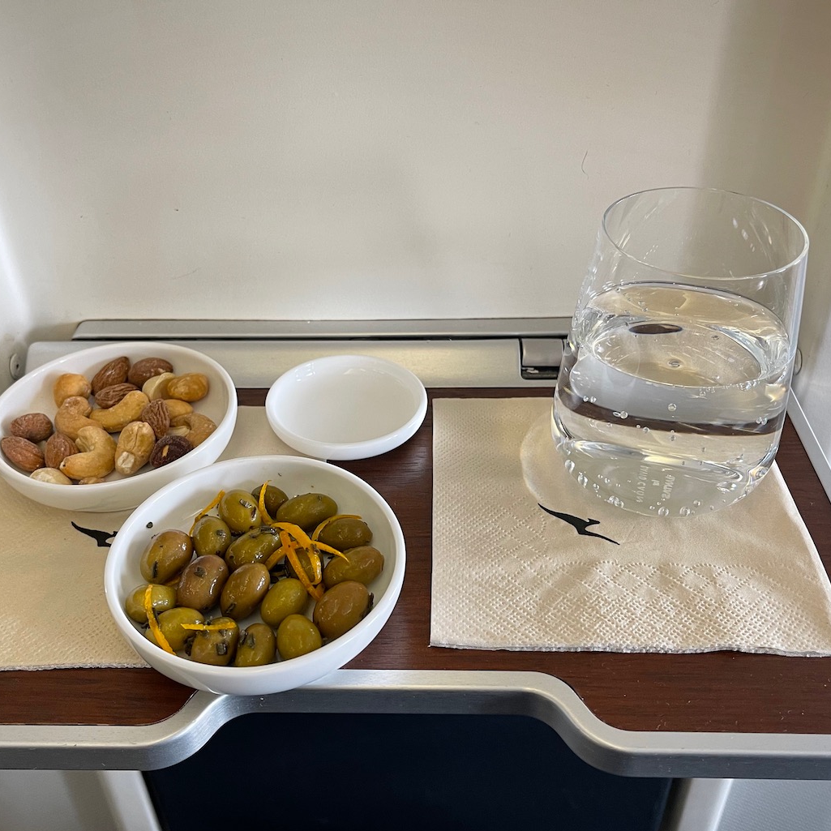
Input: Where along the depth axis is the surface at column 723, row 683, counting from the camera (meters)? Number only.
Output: 0.389
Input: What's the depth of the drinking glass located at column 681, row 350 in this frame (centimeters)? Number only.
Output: 43.7
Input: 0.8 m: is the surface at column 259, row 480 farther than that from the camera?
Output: no
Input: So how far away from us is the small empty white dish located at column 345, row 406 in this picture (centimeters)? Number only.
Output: 49.6
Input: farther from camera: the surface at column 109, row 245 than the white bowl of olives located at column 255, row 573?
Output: yes
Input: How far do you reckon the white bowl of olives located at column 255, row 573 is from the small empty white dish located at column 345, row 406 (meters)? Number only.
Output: 0.112
